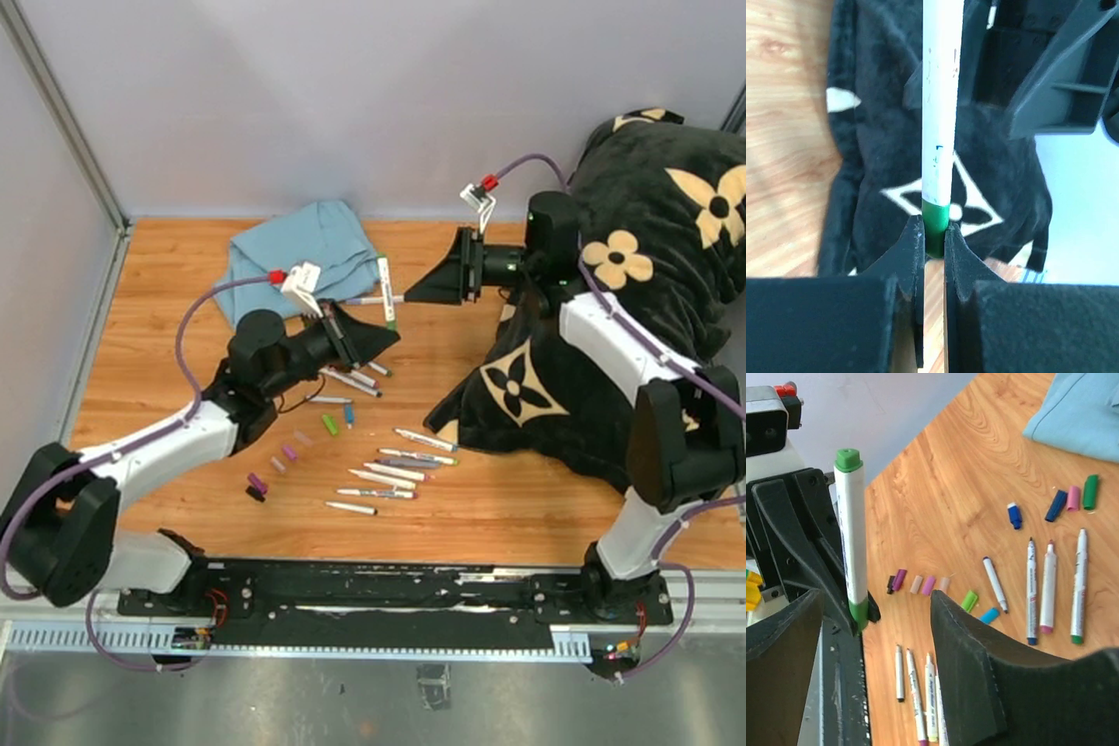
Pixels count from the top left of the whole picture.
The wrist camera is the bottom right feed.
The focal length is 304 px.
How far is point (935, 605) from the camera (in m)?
0.133
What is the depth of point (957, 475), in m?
0.543
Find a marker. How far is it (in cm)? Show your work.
Location: (849, 536)
Opposite edges: (841, 541), (865, 539)
Size in pixels = sqrt((865 - 841)^2 + (541 - 539)^2) = 24 px
Physical size: about 1.2 cm
Distance = focal length * physical size / size in pixels = 304 * 1.2 / 24 = 15.2 cm
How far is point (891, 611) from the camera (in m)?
0.533
